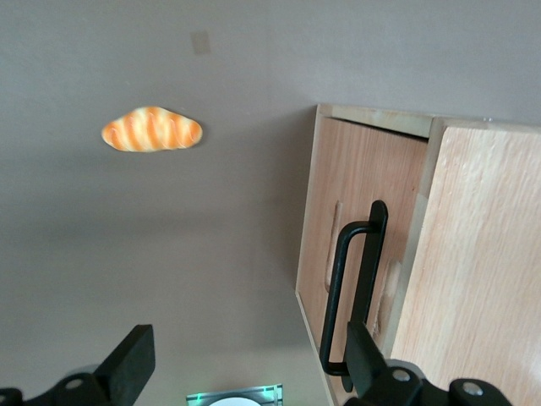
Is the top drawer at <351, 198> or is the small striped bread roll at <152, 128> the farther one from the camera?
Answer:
small striped bread roll
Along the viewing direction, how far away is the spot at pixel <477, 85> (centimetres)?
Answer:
52.6
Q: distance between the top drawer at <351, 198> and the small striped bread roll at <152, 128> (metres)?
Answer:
0.287
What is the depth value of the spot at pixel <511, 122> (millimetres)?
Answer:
553
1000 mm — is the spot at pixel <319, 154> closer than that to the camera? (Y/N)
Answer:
Y
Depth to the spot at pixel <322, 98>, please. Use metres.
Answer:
0.504
